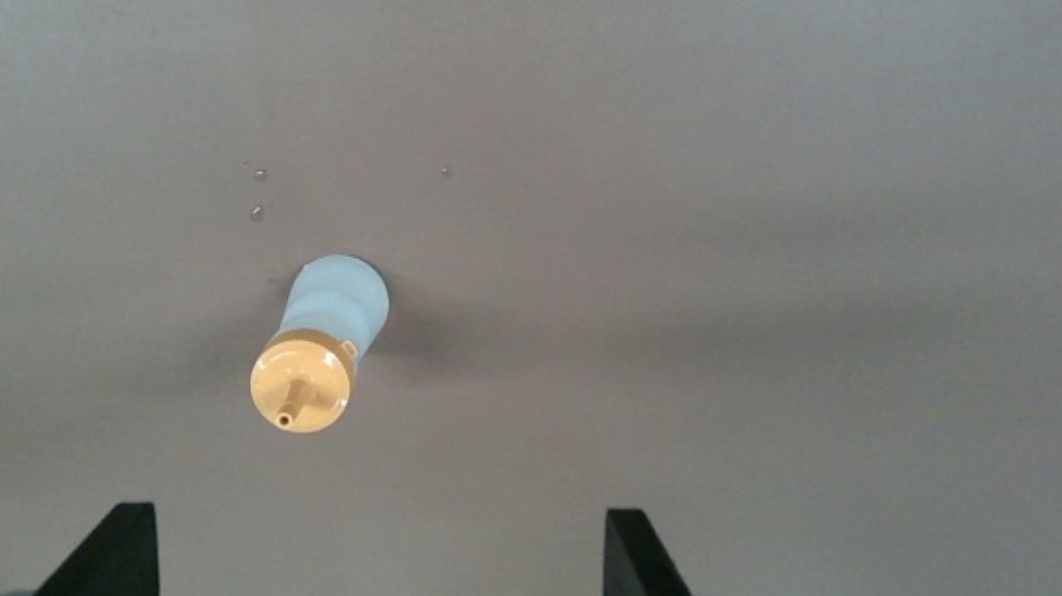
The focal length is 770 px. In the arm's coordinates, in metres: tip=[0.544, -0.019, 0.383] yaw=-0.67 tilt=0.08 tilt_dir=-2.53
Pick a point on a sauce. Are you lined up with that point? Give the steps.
Sauce: pixel (318, 346)
Where the gripper would land: (429, 223)
Gap right in the picture ≈ -0.054 m
Gap up in the picture ≈ -0.036 m
Picture right, in the arm's axes = (cos(yaw), sin(yaw)) = (cos(-0.67), sin(-0.67)) = (0.784, -0.621)
Picture up, in the arm's axes = (-sin(yaw), cos(yaw)) = (0.621, 0.784)
Move = gap right · picture right + gap up · picture up = -0.054 · (0.784, -0.621) + (-0.036) · (0.621, 0.784) = (-0.065, 0.005) m
New position = tip + move = (0.544, -0.019) + (-0.065, 0.005) = (0.479, -0.014) m
Distance to move = √((-0.065)² + 0.005²) = 0.065 m
Lined up (within 0.02 m)? 0.065 ≥ 0.02, so no
